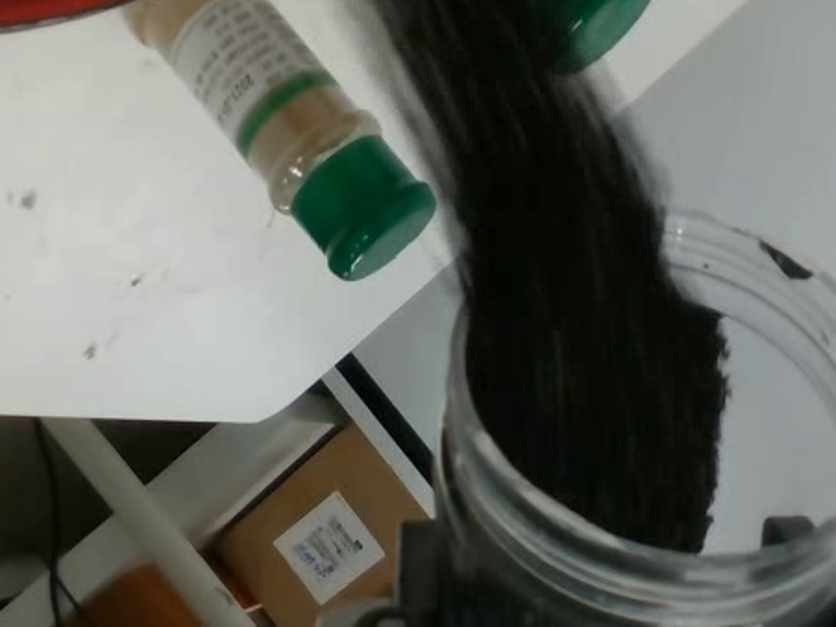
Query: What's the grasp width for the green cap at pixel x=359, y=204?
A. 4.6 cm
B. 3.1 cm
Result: B. 3.1 cm
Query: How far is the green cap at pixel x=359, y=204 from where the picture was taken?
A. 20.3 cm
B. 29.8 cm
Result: B. 29.8 cm
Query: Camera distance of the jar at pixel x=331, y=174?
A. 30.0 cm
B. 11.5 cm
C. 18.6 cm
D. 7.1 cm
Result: A. 30.0 cm
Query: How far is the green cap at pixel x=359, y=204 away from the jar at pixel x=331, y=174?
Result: 1.1 cm
